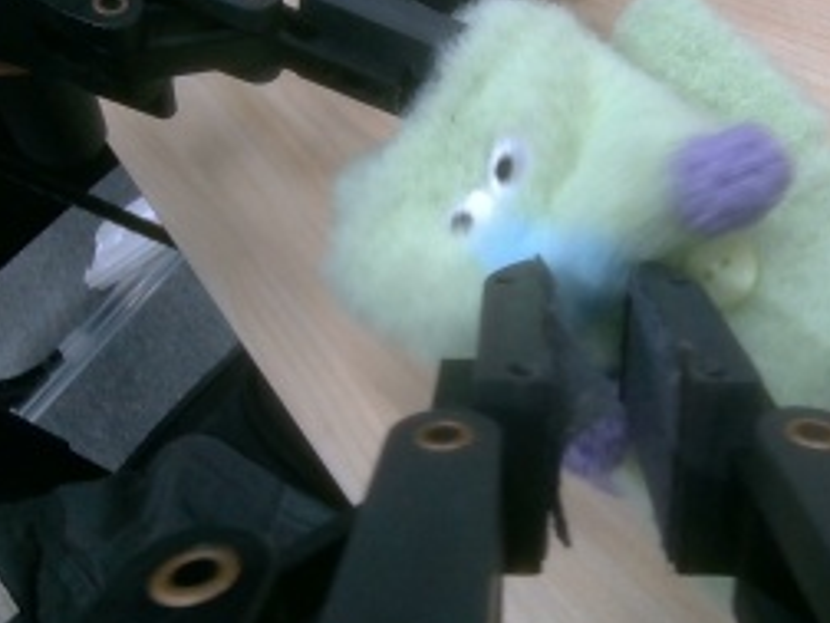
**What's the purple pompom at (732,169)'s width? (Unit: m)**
0.014 m

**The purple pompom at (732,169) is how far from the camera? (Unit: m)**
0.086 m

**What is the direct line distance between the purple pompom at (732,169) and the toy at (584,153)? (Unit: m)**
0.022 m

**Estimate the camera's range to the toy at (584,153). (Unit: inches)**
3.9 in

